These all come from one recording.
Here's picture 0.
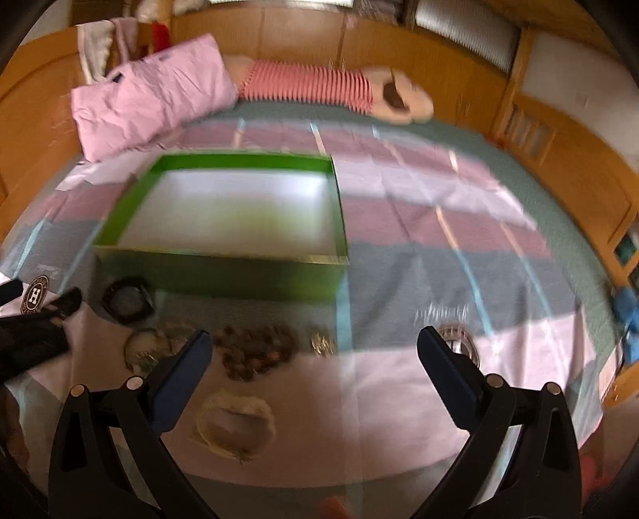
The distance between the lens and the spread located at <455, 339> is 248 mm.
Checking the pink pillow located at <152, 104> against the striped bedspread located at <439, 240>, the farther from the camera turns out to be the pink pillow.
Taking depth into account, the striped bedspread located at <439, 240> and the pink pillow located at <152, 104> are 745 mm apart.
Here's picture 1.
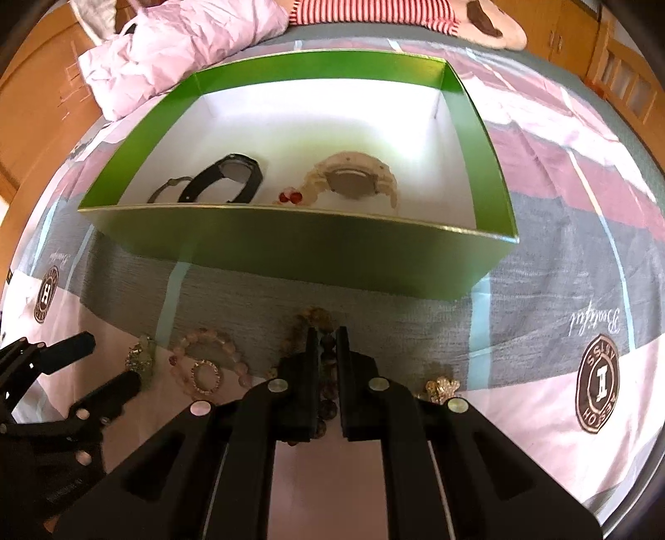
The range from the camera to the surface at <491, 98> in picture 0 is 952 mm.
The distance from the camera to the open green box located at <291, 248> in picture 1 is 118 mm.
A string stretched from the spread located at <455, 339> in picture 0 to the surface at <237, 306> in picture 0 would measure 254 mm.
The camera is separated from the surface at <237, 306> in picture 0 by 249 mm.
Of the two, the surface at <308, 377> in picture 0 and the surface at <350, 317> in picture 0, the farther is the surface at <350, 317> in picture 0.
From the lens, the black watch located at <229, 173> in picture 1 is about 187 mm away.
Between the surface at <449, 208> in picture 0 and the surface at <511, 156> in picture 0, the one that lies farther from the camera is the surface at <511, 156> in picture 0.
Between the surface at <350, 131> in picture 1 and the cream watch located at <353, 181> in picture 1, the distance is 100 mm.
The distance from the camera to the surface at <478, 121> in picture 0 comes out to 1085 mm.
